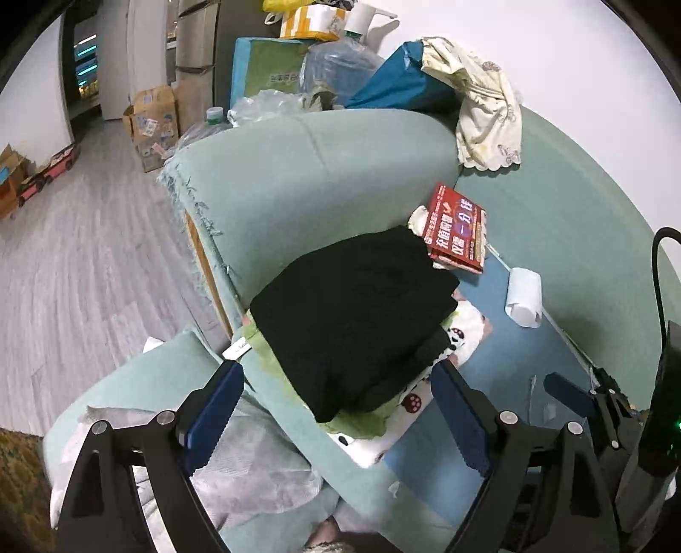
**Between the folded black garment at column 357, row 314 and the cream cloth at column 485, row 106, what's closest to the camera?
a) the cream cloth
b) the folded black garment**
b

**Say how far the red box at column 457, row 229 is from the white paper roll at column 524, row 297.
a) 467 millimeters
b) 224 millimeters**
b

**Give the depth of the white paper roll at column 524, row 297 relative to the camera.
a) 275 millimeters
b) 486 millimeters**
b

